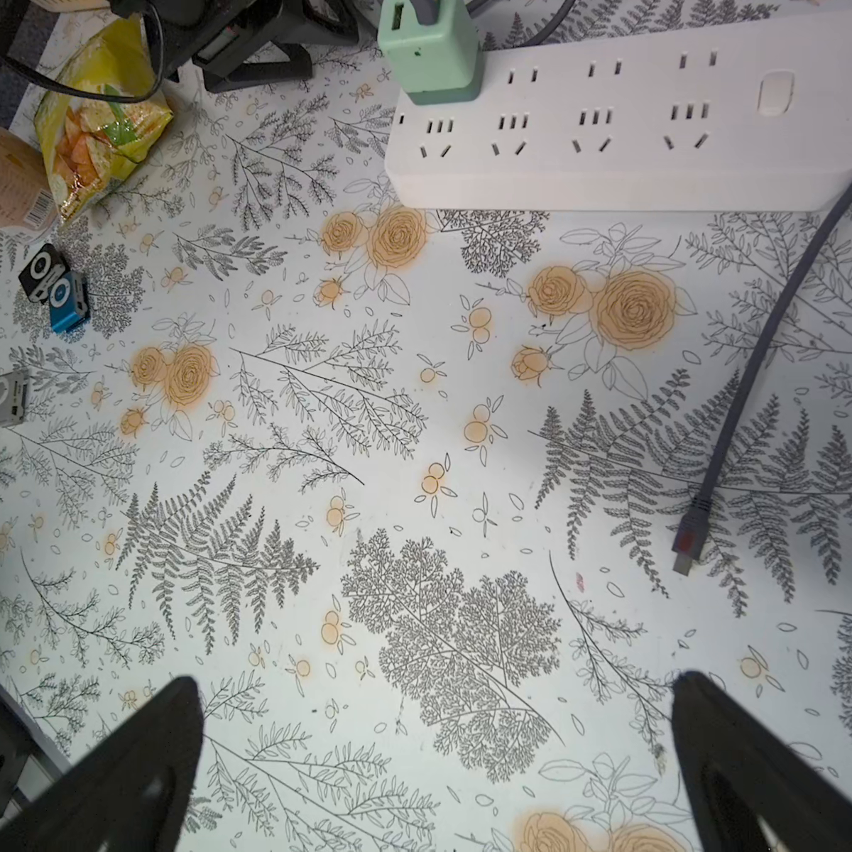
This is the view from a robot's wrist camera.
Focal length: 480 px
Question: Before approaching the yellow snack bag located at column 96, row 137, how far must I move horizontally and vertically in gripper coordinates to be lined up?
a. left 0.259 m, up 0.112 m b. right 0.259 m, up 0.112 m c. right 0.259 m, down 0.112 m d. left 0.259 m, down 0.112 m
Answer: a.

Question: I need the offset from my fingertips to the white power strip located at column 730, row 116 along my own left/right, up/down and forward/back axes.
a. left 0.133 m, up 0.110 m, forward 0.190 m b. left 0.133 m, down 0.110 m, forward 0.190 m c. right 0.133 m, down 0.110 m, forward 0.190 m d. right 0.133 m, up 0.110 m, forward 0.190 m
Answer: d.

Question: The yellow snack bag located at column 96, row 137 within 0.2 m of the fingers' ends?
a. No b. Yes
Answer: a.

